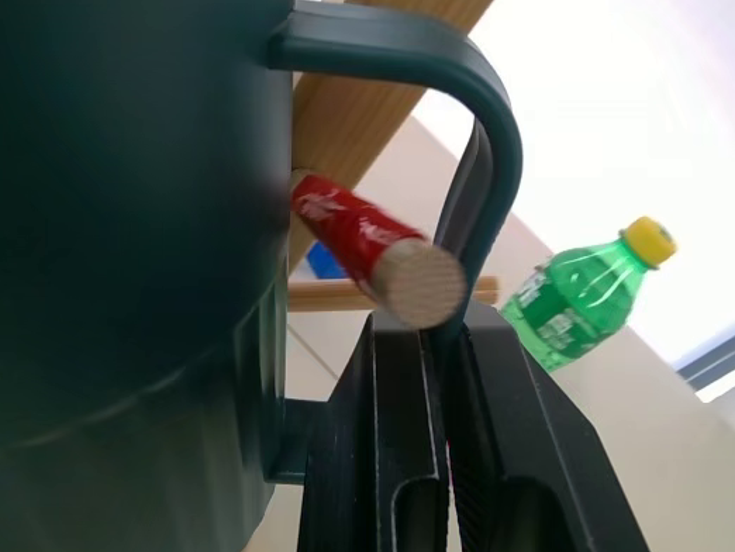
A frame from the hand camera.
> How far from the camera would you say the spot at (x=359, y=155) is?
~10.6 cm
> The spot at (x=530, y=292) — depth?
~36.6 cm
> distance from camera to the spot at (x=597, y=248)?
~35.0 cm
